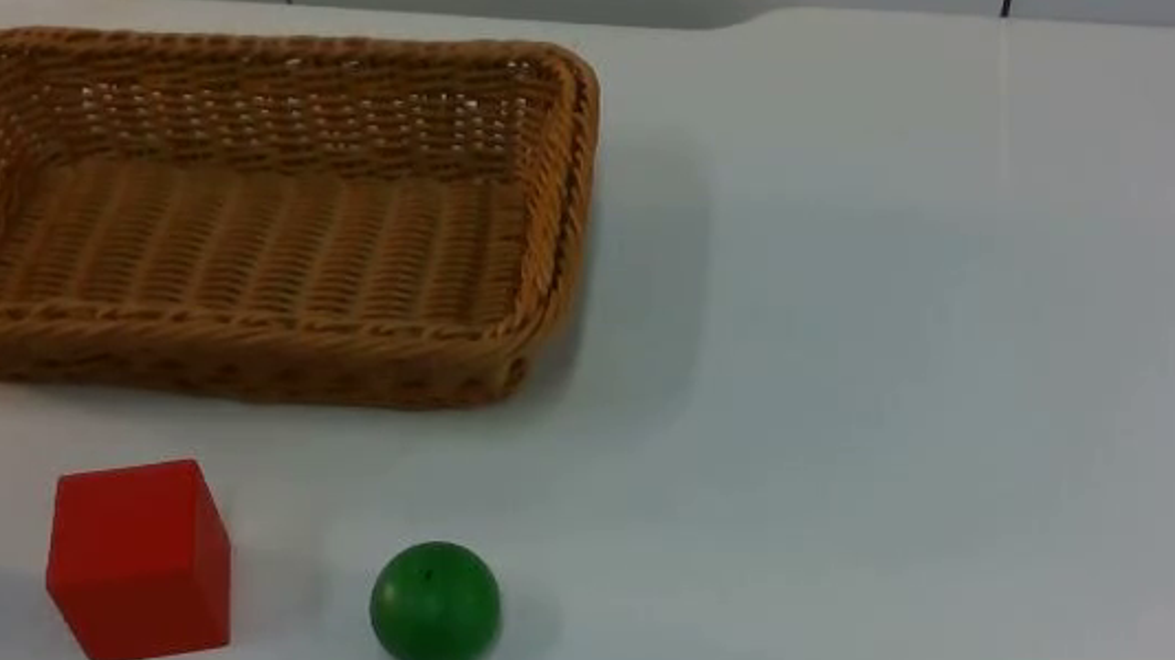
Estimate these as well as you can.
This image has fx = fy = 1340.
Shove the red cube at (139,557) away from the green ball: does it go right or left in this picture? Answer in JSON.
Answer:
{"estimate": "left"}
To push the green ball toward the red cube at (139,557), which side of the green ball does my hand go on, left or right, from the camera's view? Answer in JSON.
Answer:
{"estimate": "right"}
